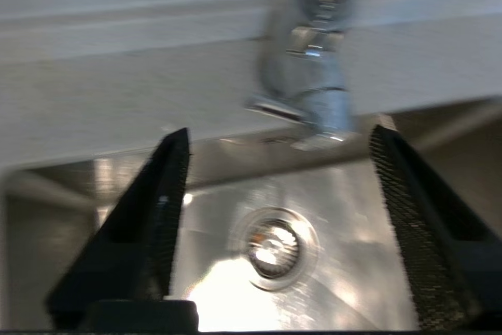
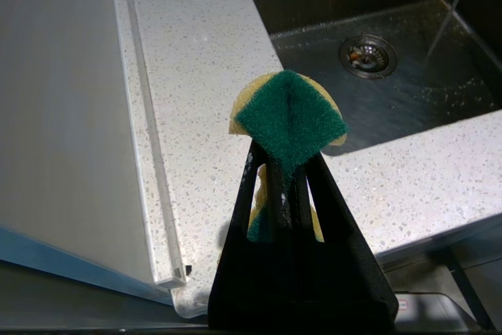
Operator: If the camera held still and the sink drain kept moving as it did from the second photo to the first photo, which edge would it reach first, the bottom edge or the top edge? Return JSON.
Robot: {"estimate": "the bottom edge"}
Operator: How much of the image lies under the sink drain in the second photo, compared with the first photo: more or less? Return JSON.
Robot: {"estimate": "more"}
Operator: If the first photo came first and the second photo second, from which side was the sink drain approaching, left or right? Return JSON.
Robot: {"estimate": "left"}
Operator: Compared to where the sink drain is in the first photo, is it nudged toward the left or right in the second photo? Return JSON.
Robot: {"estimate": "right"}
